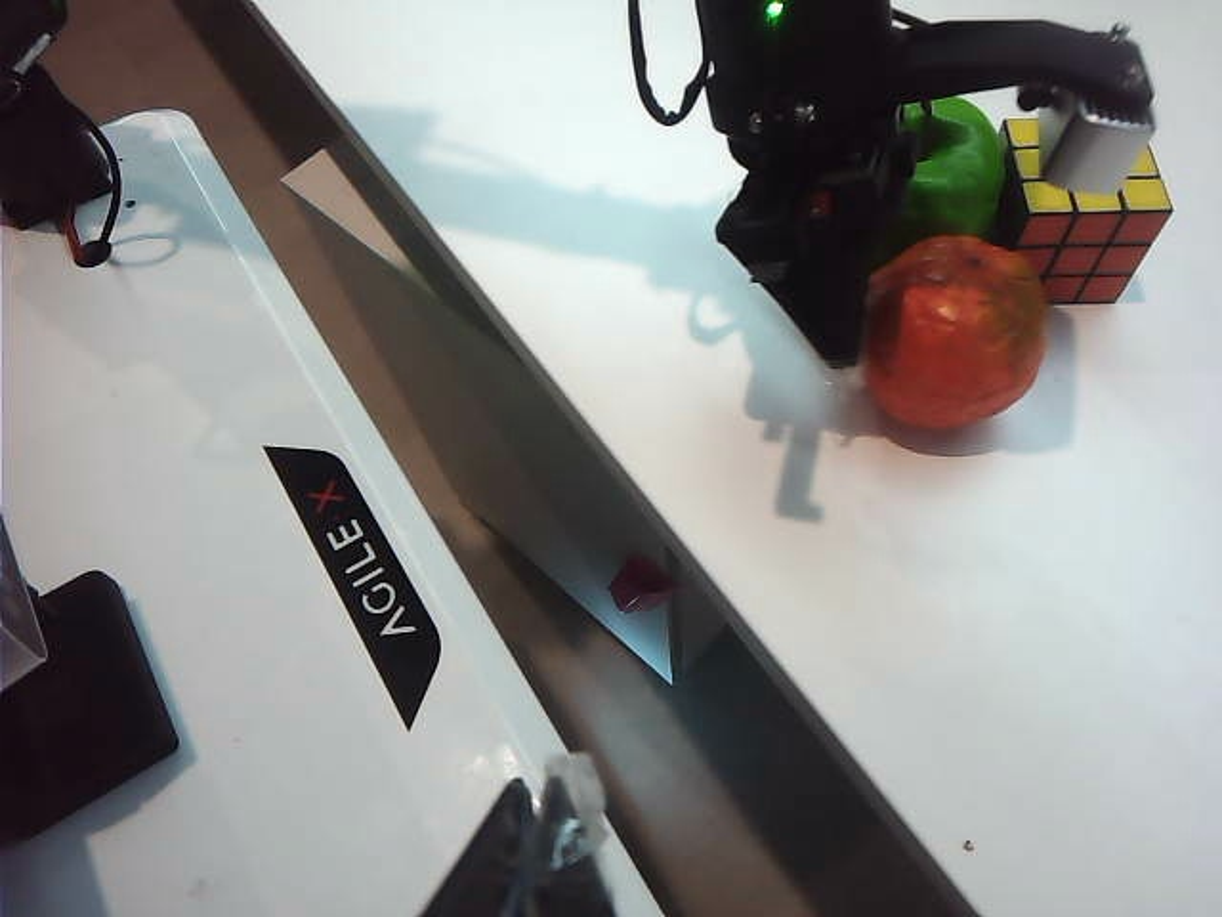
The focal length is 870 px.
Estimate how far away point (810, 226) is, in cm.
29.0
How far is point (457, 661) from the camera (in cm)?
34.2
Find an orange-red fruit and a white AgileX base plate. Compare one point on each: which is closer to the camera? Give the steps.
Orange-red fruit: pixel (955, 331), depth ~ 32.0 cm
White AgileX base plate: pixel (231, 575), depth ~ 36.3 cm
Compare the depths: 32.0 < 36.3
Answer: orange-red fruit
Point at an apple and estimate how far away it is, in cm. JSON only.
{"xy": [949, 161], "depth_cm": 35.5}
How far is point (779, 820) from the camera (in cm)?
98.8
